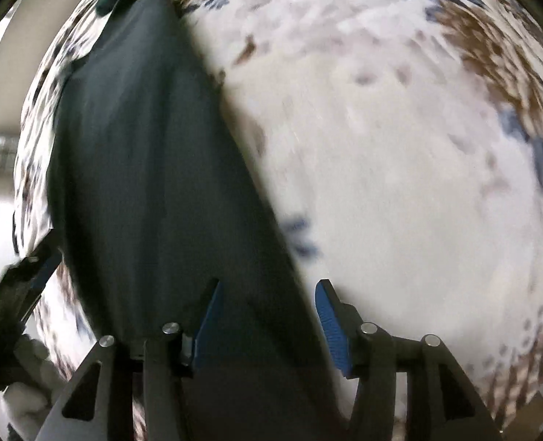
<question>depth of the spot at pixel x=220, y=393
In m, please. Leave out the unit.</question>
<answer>0.116</answer>
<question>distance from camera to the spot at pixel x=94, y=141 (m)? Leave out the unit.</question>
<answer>0.168</answer>
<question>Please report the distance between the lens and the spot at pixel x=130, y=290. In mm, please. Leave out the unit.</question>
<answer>143</answer>
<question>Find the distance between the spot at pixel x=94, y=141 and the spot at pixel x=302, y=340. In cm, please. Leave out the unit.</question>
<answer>25.7</answer>
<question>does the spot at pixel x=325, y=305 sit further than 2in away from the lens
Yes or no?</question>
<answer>yes</answer>
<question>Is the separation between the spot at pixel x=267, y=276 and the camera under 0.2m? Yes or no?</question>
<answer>yes</answer>
